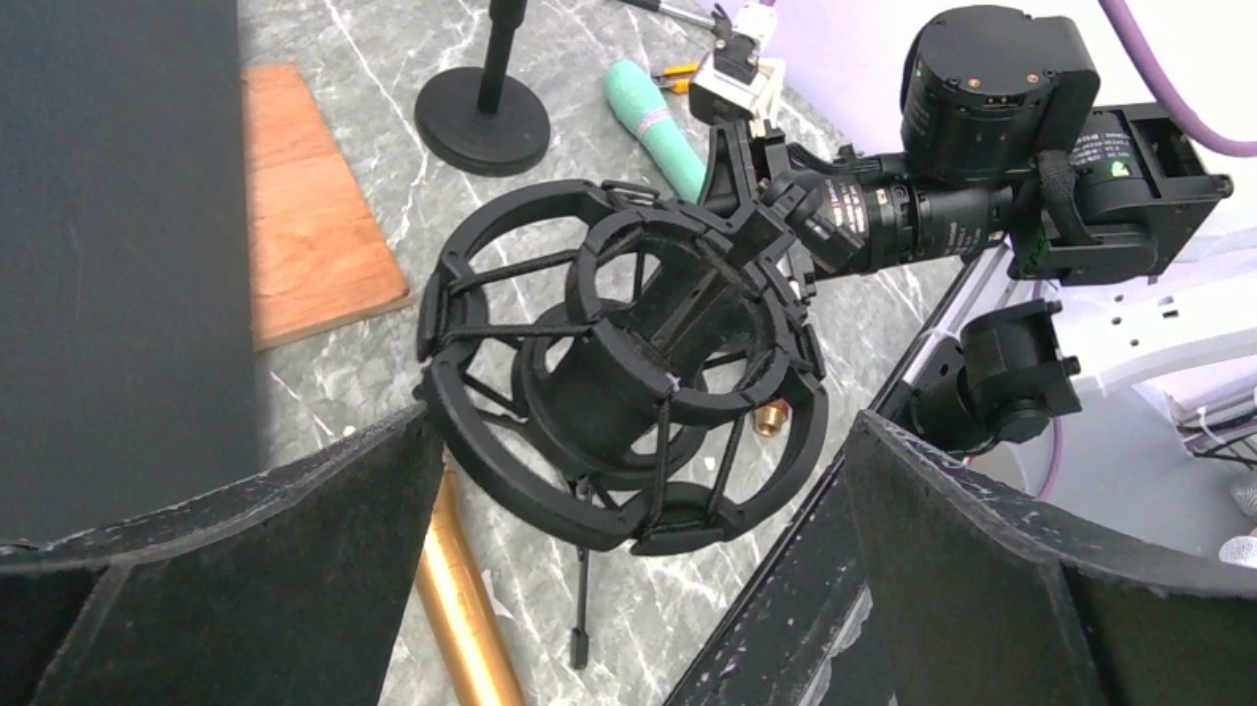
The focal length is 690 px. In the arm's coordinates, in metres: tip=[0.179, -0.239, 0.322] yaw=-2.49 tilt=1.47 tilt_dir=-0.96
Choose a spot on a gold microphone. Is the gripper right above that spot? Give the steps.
Gold microphone: pixel (451, 587)
Spot straight below the gripper: (643, 419)
Offset right in the picture ≈ -0.014 m
Offset up in the picture ≈ 0.022 m (measured in the arm's xy plane; from this camera angle, the point appears below the landing spot)
Picture right, in the arm's axes = (cos(yaw), sin(yaw)) = (cos(-2.49), sin(-2.49)) = (-0.795, -0.606)
Picture up, in the arm's axes = (-sin(yaw), cos(yaw)) = (0.606, -0.795)
Move = offset right * picture right + offset up * picture up = -0.014 * (-0.795, -0.606) + 0.022 * (0.606, -0.795) = (0.024, -0.009) m
Target = tip + move = (0.179, -0.239) + (0.024, -0.009) = (0.203, -0.248) m
Distance to move = sqrt(0.024^2 + (-0.009)^2) = 0.026 m
Lined up (within 0.02 m)? 0.026 >= 0.02, so no
